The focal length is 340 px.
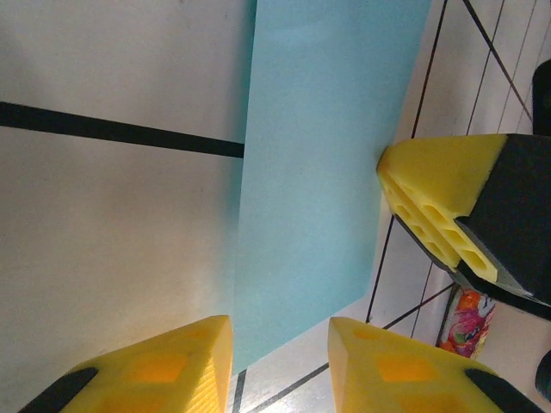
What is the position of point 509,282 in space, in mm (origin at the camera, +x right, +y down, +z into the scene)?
(85, 27, 122)

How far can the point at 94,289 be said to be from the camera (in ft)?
0.25

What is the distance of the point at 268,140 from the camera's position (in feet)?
0.34

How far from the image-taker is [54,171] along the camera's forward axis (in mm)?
64

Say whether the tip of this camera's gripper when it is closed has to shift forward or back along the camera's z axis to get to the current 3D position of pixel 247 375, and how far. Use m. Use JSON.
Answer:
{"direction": "forward", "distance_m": 0.032}

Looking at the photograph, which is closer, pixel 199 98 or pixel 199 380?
pixel 199 380

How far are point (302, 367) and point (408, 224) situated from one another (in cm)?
8.7

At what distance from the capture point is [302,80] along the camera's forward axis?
0.350ft

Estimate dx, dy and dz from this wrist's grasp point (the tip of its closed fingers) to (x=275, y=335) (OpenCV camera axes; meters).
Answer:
(-0.001, 0.015, 0.038)

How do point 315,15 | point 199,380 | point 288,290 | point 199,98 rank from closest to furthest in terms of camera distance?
point 199,380 → point 199,98 → point 315,15 → point 288,290

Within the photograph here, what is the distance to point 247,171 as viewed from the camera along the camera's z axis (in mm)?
100

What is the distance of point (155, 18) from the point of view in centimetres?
7.0

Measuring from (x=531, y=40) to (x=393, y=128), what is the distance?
289 millimetres

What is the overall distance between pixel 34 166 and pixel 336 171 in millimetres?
100

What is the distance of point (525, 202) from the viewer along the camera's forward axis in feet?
0.38

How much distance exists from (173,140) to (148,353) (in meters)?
0.05

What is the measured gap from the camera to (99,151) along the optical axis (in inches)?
2.70

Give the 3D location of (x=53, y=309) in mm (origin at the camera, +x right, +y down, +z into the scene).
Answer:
(-46, 21, 70)

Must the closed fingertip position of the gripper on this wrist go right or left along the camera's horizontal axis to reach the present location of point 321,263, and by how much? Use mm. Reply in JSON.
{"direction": "right", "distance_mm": 19}

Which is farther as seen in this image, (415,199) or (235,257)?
(415,199)

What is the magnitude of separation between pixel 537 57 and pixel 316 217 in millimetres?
407

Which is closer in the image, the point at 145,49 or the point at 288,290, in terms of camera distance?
the point at 145,49

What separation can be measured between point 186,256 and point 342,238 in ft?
0.27

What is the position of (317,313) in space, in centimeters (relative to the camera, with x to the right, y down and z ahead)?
(1.9, 4.7, 15.2)

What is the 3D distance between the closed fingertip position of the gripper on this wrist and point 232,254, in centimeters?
2.7

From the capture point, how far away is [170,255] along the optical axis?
87 millimetres

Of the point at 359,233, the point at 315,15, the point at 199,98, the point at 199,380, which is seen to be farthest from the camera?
the point at 359,233
